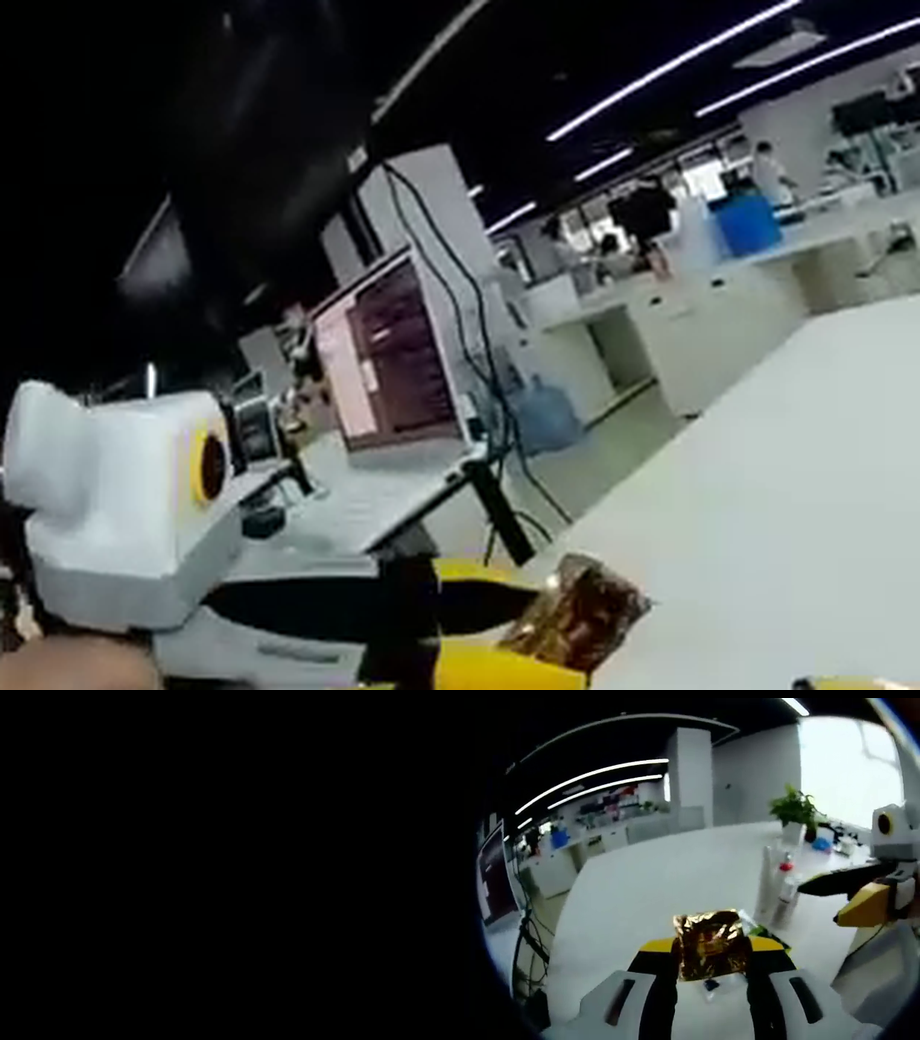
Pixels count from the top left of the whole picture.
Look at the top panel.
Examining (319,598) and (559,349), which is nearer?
(319,598)

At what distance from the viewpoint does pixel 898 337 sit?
0.73m

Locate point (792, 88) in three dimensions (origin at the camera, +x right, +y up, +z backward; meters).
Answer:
(2.926, 2.503, -4.771)

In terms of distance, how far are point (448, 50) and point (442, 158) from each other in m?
1.09

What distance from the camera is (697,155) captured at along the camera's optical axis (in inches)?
202.85

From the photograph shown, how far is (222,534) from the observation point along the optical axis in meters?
0.20

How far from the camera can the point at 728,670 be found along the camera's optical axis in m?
0.33

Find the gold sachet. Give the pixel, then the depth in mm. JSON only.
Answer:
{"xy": [582, 609], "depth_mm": 189}

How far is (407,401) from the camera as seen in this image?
2.444ft

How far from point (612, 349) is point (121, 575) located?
3.98 meters

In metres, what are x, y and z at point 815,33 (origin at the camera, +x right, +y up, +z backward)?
(2.962, 2.936, -4.329)

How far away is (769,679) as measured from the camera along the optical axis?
0.975 ft

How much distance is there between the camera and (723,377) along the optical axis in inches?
109.16

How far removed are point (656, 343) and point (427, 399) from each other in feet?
8.50

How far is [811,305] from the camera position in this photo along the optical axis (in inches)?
104.67

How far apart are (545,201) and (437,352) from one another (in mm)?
4829

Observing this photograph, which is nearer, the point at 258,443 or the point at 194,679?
the point at 194,679

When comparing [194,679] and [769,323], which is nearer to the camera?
[194,679]
